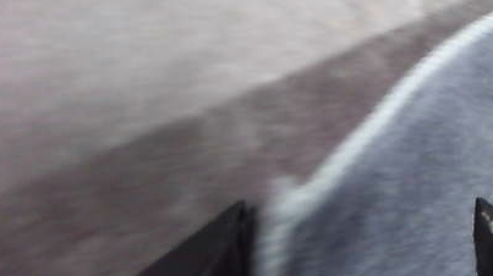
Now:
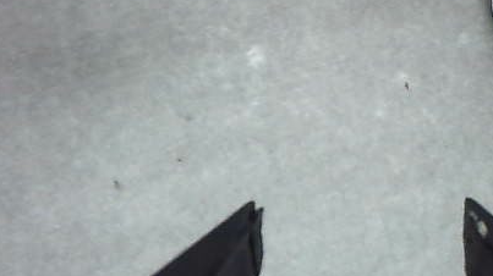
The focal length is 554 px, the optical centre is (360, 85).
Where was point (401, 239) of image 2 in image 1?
out of view
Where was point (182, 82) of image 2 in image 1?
out of view
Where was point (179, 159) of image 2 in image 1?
out of view
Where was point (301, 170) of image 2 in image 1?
out of view
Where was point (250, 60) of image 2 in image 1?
out of view
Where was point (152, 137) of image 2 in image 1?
out of view
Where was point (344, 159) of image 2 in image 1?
out of view
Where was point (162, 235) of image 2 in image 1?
out of view
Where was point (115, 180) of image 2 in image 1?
out of view
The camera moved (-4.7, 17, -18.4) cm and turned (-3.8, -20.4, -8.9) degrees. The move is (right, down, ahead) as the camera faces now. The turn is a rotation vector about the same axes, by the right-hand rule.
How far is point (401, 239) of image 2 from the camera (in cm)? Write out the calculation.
Same point in image 1: out of view, so can't triangulate
Depth by eye ≈ 29.2 cm
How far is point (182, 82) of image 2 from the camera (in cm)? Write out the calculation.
Same point in image 1: out of view, so can't triangulate
Depth by eye ≈ 26.8 cm
